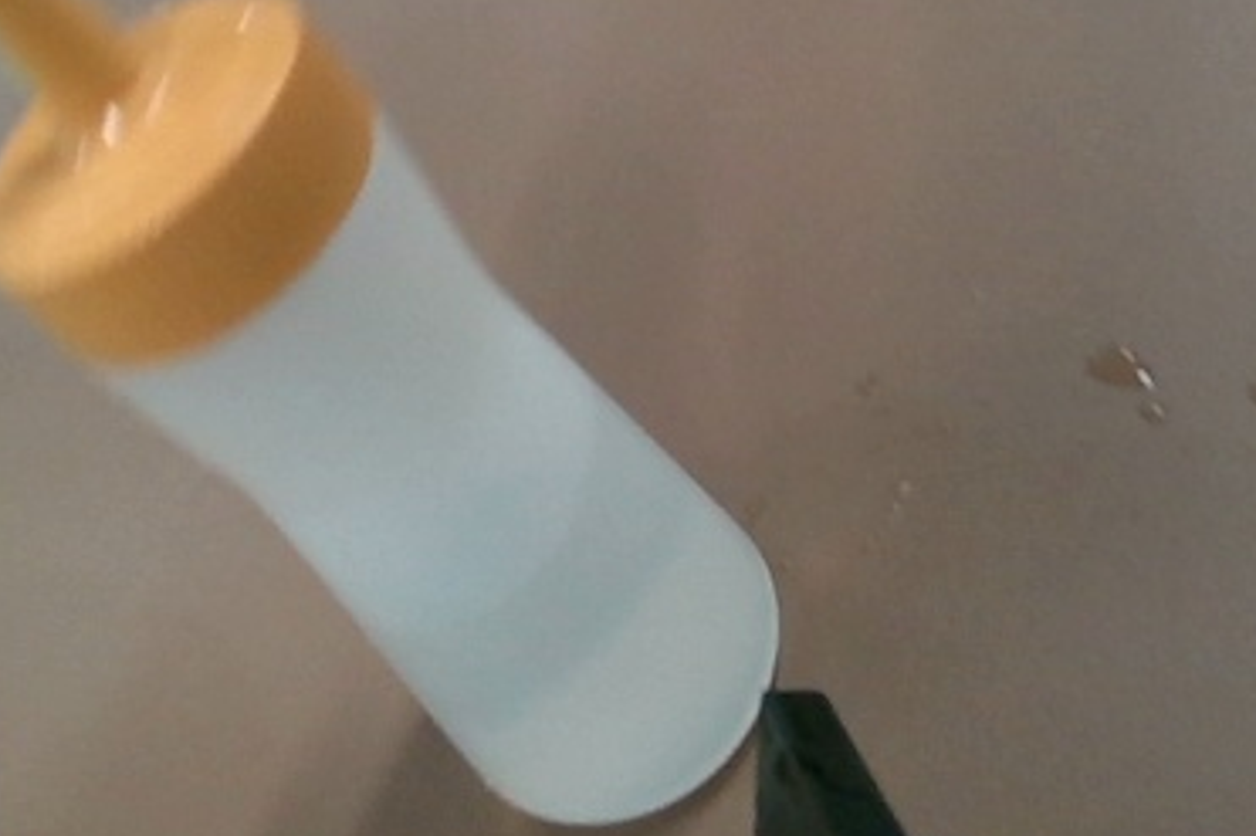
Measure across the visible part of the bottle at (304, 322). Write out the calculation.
Real size ≈ 4.9 cm
Edges: (184, 441), (433, 196)
Size in pixels = sqrt((433 - 184)^2 + (441 - 196)^2) = 349 px
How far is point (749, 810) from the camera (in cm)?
23.7
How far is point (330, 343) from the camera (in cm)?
17.1
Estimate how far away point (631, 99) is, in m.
0.390
